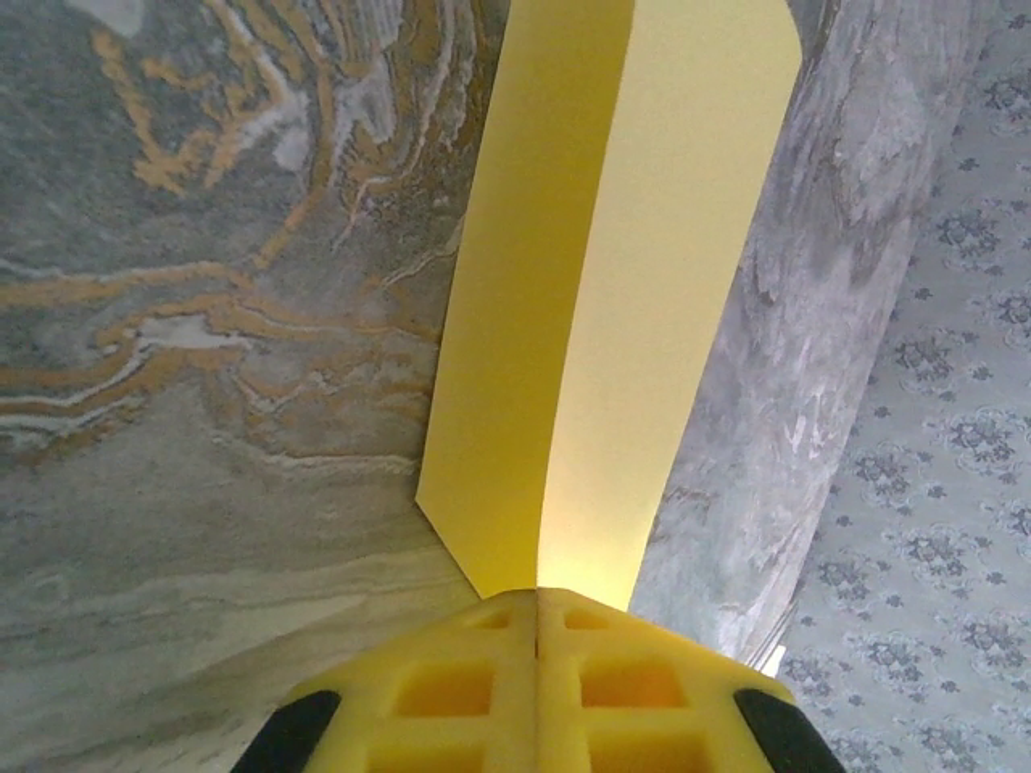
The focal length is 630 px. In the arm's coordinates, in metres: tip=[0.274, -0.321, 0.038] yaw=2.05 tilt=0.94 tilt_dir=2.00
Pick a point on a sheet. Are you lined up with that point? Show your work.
Sheet: at (612, 290)
Where the gripper would land, going straight down: (451, 578)
Offset right in the image: about 0.029 m
Offset up in the image: about 0.042 m
Image right, in the arm's axes = (cos(yaw), sin(yaw)) = (cos(2.05), sin(2.05)) = (-0.461, 0.887)
Image up, in the arm's axes = (-sin(yaw), cos(yaw)) = (-0.887, -0.461)
Move = offset right * image right + offset up * image up = 0.029 * (-0.461, 0.887) + 0.042 * (-0.887, -0.461) = (-0.051, 0.006) m
Target = tip + move = (0.274, -0.321) + (-0.051, 0.006) = (0.223, -0.315) m
Length of the move = sqrt((-0.051)^2 + 0.006^2) = 0.051 m
Lined up (within 0.02 m)? 0.051 >= 0.02, so no
